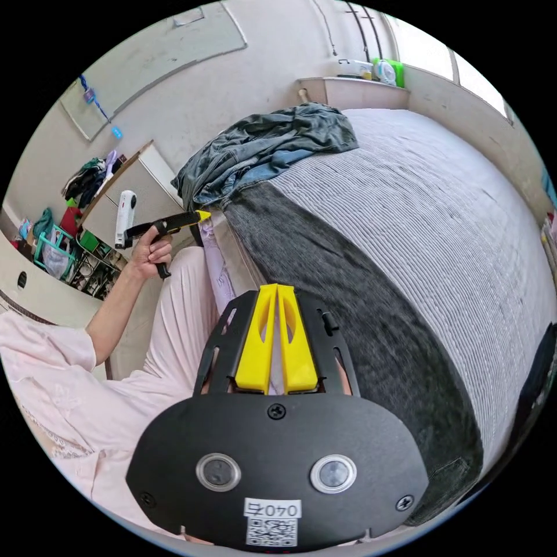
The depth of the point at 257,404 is 4.6 cm.
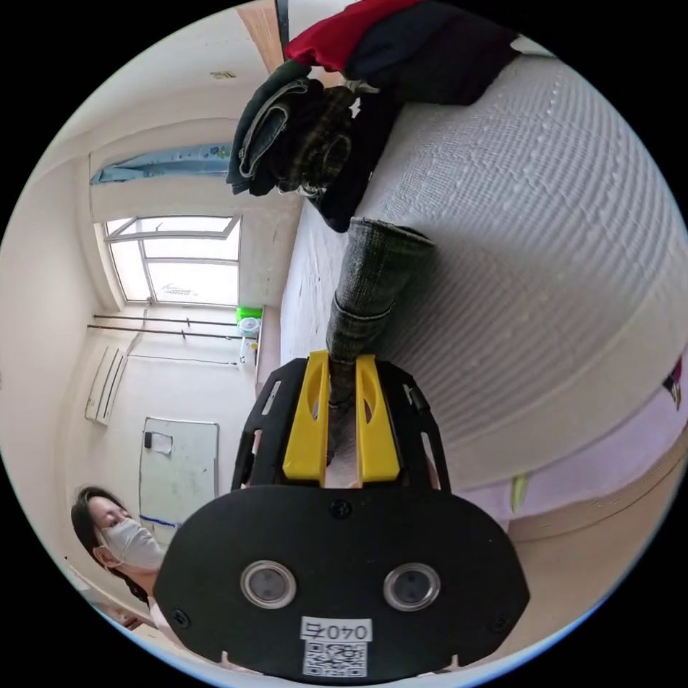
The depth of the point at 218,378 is 221.7 cm.
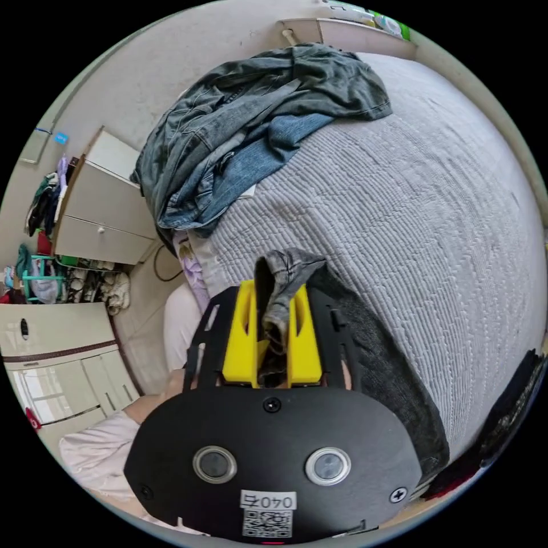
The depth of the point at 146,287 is 105.4 cm.
